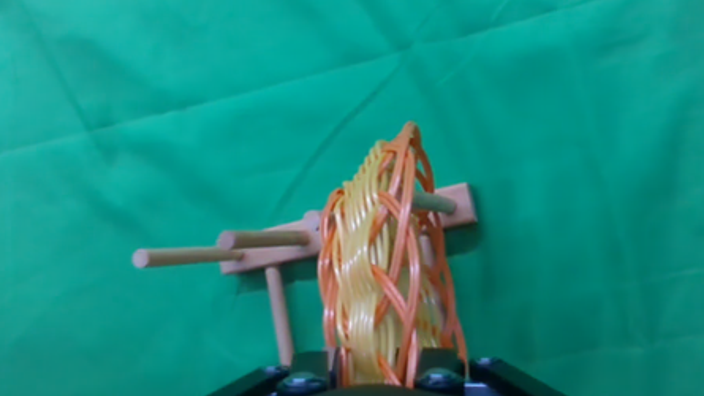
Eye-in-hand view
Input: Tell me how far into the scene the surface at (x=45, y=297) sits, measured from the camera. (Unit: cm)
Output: About 48.2 centimeters.
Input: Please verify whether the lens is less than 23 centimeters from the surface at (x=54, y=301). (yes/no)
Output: No.
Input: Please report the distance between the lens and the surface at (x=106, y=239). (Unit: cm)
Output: About 46.9 centimeters.
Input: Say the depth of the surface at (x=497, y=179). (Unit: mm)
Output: About 393 millimeters.
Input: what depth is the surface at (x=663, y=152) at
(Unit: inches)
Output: About 14.4 inches.
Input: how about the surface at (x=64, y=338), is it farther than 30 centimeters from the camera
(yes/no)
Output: Yes.
